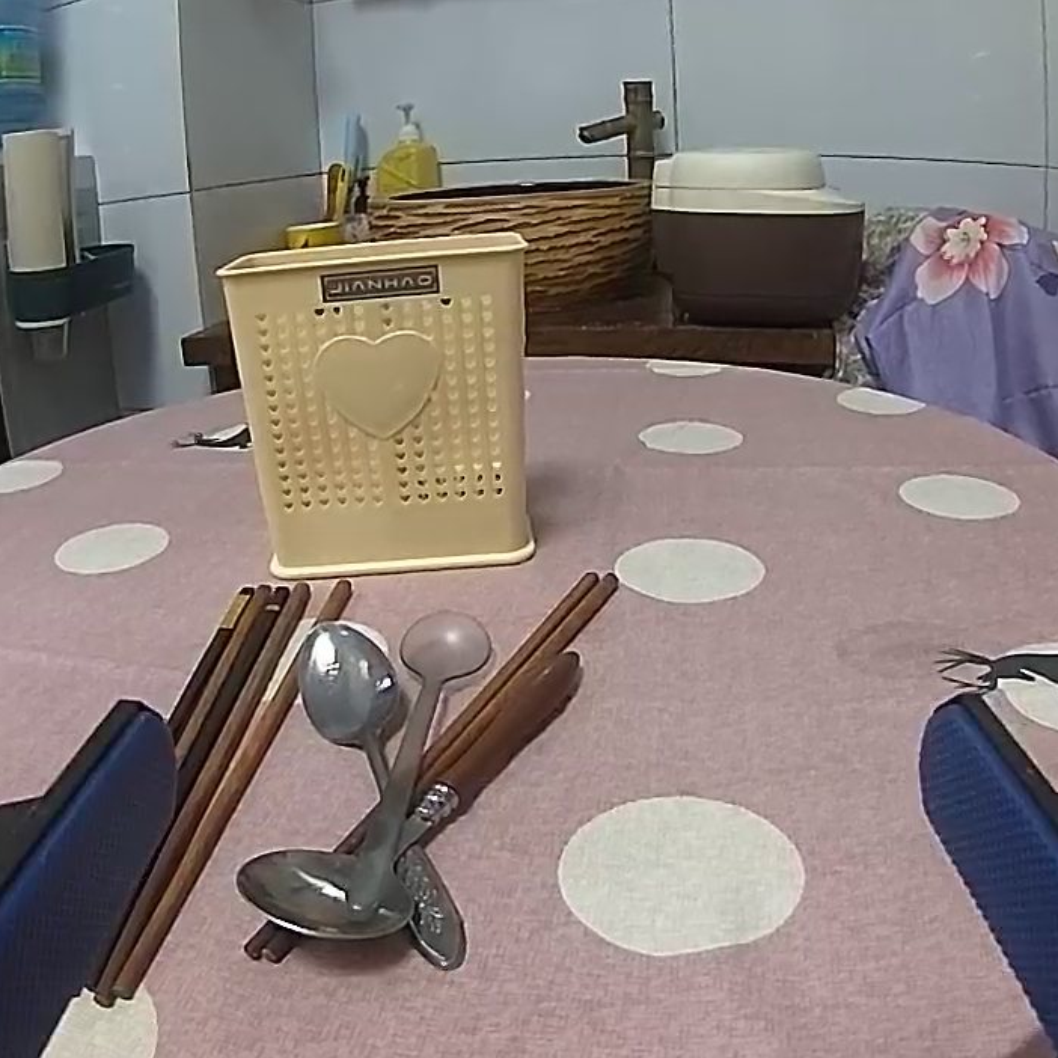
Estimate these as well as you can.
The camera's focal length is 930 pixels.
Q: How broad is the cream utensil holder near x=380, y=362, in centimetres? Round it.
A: 13
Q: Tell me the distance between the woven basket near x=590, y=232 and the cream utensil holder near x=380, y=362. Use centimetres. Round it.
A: 68
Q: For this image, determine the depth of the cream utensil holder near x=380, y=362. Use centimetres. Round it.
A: 41
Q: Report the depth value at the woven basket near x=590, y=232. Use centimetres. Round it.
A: 105
